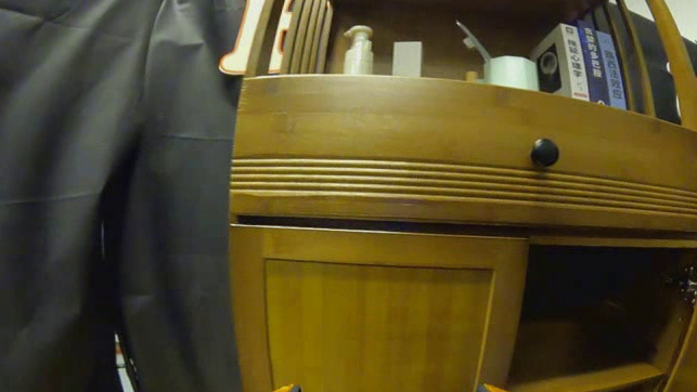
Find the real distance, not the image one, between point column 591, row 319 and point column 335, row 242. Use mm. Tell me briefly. They're about 517 mm apart.
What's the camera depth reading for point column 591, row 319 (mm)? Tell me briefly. 469 mm, roughly.
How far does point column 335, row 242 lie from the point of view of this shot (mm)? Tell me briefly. Close to 287 mm.
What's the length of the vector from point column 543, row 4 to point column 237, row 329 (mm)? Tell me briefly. Roughly 863 mm in a straight line.
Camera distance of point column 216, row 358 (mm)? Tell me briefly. I'd say 690 mm.
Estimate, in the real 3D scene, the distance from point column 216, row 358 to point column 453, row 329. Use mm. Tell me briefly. 647 mm
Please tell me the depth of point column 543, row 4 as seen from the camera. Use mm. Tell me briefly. Around 566 mm.
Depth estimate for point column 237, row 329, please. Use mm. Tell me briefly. Close to 298 mm.
